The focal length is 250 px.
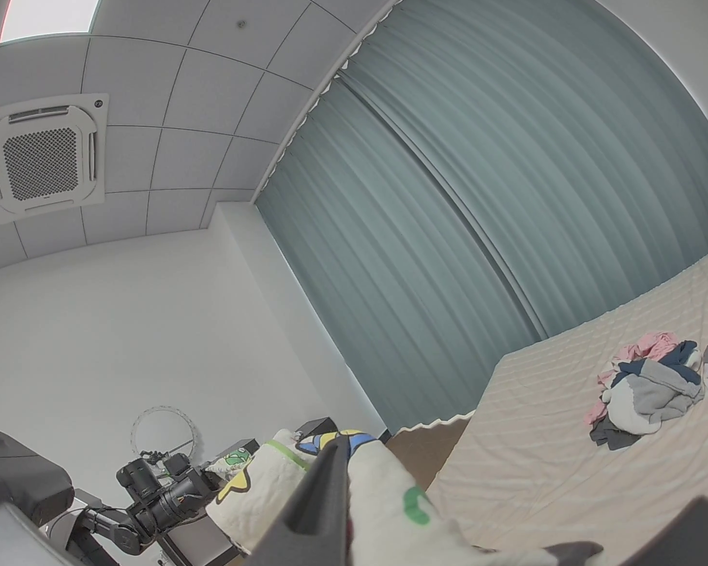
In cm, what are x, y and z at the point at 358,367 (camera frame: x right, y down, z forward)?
(4.4, 78.2, 224.5)

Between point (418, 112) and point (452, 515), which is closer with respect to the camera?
point (452, 515)

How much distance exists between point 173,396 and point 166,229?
1.70m

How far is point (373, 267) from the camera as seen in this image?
197.9 centimetres

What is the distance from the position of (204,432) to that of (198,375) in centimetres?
46.5

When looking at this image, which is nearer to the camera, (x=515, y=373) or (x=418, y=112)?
(x=515, y=373)

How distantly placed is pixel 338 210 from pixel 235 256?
1.10m

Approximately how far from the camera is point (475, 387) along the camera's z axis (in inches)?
64.60

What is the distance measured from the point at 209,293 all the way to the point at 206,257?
44.6 cm

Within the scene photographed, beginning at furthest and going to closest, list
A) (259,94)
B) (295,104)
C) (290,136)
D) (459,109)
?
(290,136) → (295,104) → (259,94) → (459,109)

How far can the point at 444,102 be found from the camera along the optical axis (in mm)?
1396

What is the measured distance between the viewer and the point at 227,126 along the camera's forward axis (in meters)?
1.74

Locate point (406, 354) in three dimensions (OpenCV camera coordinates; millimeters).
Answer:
(426, 573, 1944)

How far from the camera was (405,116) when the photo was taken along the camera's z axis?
1.56 meters

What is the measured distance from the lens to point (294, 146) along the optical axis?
7.275 ft

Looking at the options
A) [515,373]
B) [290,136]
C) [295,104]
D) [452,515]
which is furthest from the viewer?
[290,136]

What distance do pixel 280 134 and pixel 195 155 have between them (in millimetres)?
799

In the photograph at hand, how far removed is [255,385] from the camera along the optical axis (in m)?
1.99

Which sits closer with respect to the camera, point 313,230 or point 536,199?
point 536,199

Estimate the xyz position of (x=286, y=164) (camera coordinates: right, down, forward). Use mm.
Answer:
(-658, -1183, 2327)

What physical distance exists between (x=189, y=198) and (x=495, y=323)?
9.193 ft

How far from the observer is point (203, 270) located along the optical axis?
7.532 ft

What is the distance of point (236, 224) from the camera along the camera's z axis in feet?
7.87
